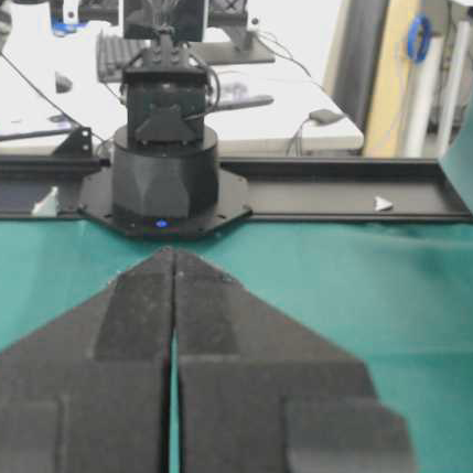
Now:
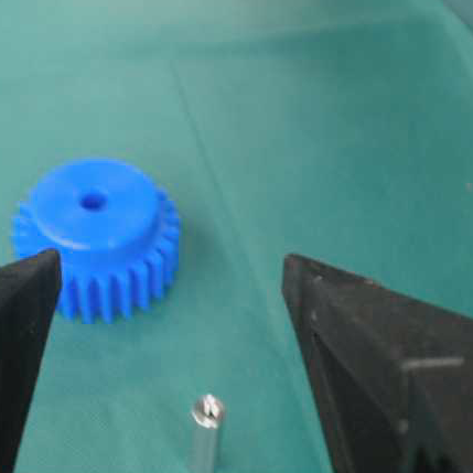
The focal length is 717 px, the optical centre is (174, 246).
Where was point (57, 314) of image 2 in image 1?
out of view
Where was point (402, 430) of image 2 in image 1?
on the gripper
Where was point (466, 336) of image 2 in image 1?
on the gripper
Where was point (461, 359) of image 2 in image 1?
on the gripper
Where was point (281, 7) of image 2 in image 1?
[423, 325]
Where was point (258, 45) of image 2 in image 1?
[403, 355]
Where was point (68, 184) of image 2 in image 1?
hidden
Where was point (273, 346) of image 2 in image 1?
out of view
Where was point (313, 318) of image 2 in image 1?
on the gripper
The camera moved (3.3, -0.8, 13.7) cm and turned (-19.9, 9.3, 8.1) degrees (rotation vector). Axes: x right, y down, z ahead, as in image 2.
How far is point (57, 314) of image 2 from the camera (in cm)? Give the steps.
Same point in image 1: out of view, so can't triangulate
Depth ~ 34.0 cm
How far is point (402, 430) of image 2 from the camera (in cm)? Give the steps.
Same point in image 1: it moves with the camera, so can't triangulate
Depth ~ 9.8 cm
